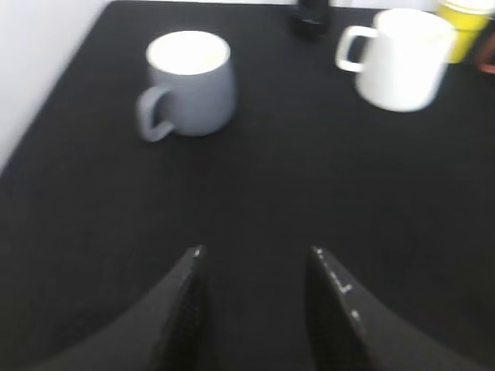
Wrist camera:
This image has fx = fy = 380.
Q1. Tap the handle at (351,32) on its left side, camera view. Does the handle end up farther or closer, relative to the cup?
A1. farther

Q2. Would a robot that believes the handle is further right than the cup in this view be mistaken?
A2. no

